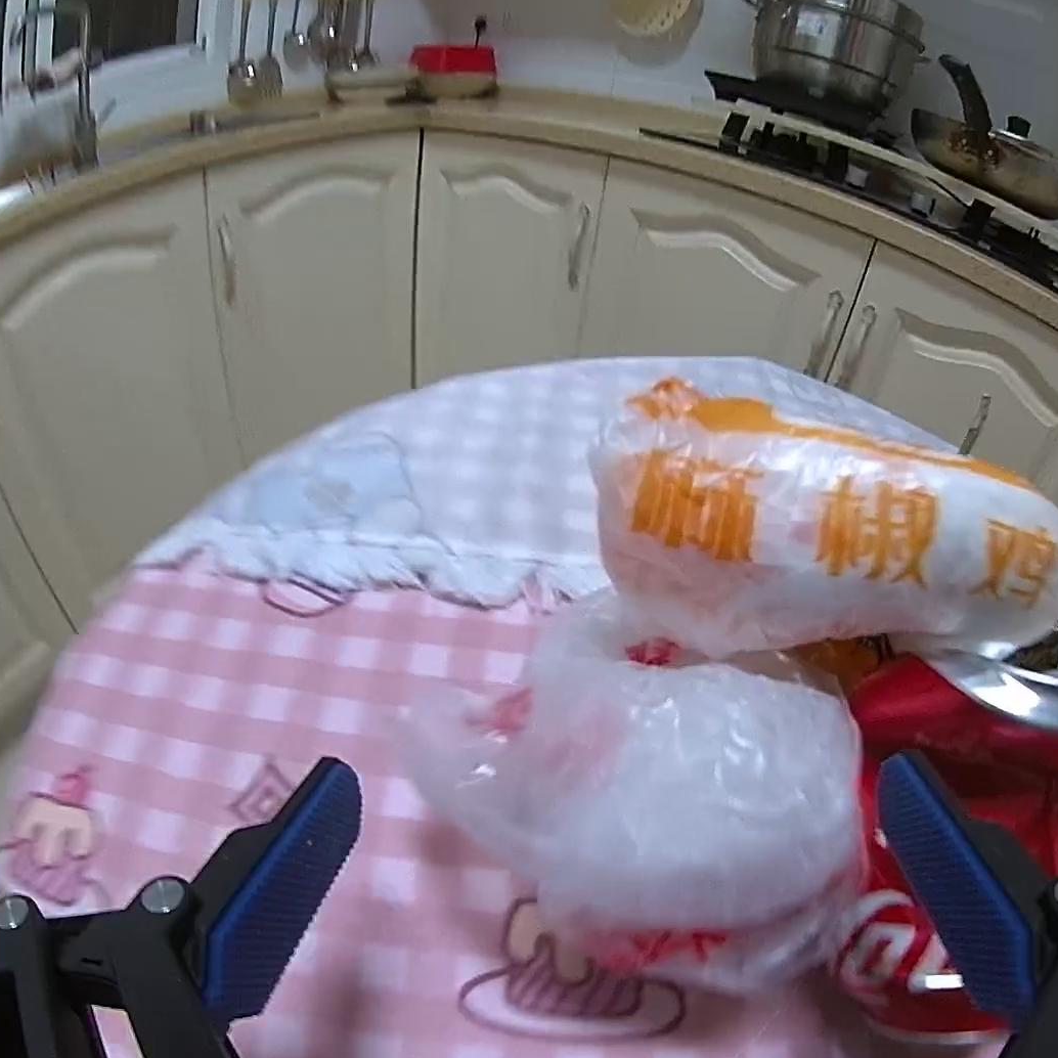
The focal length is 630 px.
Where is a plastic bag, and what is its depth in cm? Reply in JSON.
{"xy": [750, 528], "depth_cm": 11.6}
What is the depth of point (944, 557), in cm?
11.3
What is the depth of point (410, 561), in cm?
21.9
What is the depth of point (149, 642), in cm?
17.4
